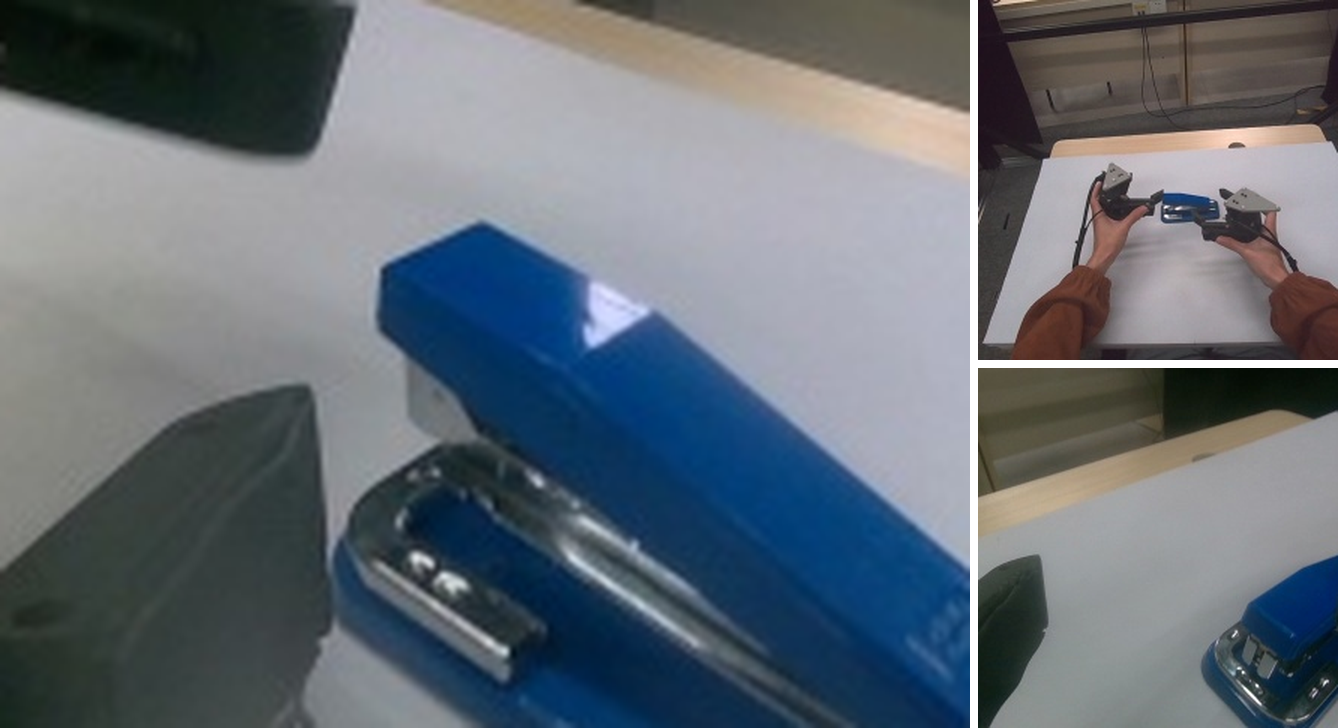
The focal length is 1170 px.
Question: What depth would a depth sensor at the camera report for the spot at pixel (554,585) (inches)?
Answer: 7.1 in

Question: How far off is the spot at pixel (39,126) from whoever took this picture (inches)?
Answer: 15.6 in

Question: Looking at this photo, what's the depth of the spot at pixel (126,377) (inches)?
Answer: 10.7 in

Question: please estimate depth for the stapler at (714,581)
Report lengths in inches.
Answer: 6.1 in

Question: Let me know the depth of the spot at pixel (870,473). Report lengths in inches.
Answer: 8.9 in

